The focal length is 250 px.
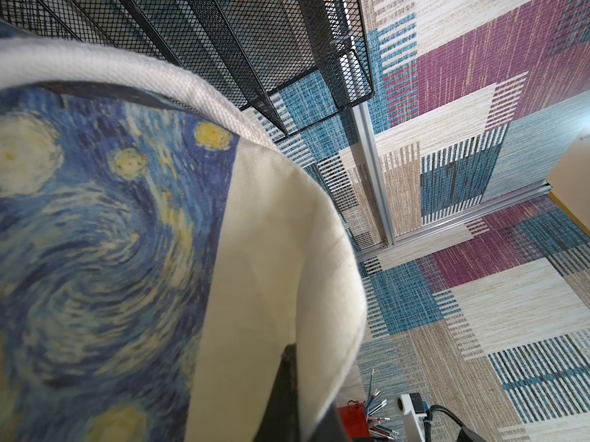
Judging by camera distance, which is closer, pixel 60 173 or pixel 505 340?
pixel 60 173

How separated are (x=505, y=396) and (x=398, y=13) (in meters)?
0.95

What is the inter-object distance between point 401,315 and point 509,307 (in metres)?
0.33

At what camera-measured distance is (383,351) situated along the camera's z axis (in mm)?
884

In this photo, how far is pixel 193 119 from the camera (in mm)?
131

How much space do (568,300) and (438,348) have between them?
0.40 meters

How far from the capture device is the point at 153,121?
0.13 m

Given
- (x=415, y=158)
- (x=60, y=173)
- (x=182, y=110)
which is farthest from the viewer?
(x=415, y=158)

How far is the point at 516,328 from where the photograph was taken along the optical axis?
2.457 feet

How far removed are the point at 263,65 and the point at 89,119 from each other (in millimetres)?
355

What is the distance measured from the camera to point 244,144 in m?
0.13

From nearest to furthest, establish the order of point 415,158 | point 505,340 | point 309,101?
point 309,101 → point 415,158 → point 505,340

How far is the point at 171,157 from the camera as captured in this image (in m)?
0.13

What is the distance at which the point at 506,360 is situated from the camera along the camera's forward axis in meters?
0.73

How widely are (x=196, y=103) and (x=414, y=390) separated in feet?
3.23

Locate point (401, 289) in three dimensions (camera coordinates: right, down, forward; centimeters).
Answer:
(40.8, 24.6, 94.3)

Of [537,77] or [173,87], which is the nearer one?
[173,87]

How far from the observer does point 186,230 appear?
0.13 m

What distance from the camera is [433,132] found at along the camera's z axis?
1.919 ft

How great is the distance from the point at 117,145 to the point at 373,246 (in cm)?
100.6

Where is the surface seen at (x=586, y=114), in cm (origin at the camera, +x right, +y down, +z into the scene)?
(75.5, -25.8, 61.0)

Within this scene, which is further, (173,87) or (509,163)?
(509,163)

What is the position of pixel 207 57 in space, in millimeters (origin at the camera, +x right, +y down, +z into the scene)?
(-136, -239, 383)
